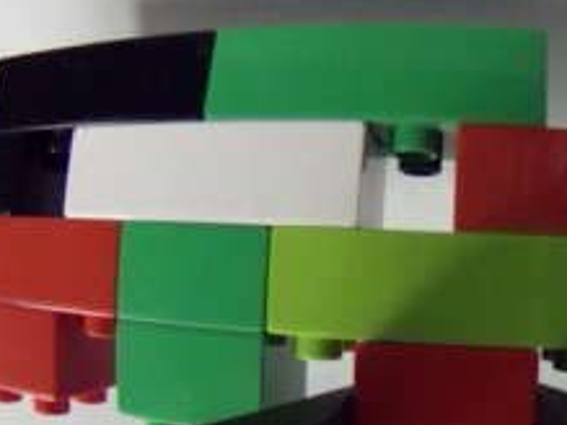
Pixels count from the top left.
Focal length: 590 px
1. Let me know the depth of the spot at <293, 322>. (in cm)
10.1 cm
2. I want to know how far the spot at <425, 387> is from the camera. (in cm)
9.5 cm
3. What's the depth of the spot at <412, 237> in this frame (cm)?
9.8 cm
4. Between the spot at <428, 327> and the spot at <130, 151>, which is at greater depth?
The spot at <130, 151>
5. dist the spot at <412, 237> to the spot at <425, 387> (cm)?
2.6 cm
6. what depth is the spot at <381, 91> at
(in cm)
10.3 cm
